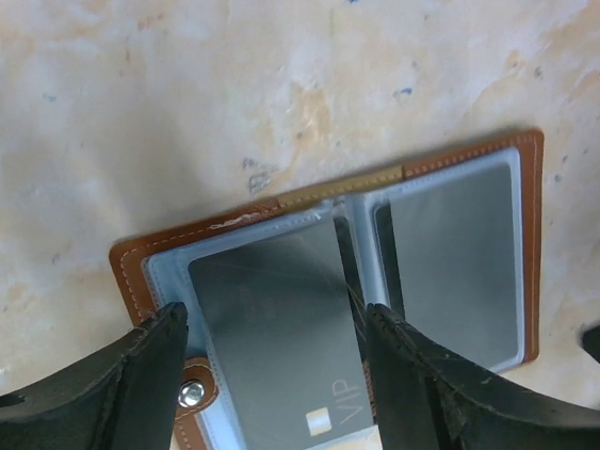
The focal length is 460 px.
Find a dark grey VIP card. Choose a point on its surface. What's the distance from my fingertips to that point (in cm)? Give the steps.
Where the fingertips would meet: pixel (274, 316), depth ≈ 14.9 cm
Dark grey VIP card: pixel (272, 290), depth ≈ 16.1 cm
Forward = object depth − fingertip depth = 16.1 − 14.9 = 1.2 cm
Right of the fingertips ≈ -0.1 cm
Down from the fingertips ≈ -0.7 cm
Total distance = √(forward² + right² + down²) = √(1.2² + (-0.1)² + (-0.7)²) = 1.4 cm
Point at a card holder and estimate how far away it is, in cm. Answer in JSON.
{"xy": [409, 237], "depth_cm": 16.8}
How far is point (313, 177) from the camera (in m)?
0.156
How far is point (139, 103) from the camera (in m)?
0.136
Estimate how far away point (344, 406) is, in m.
0.183
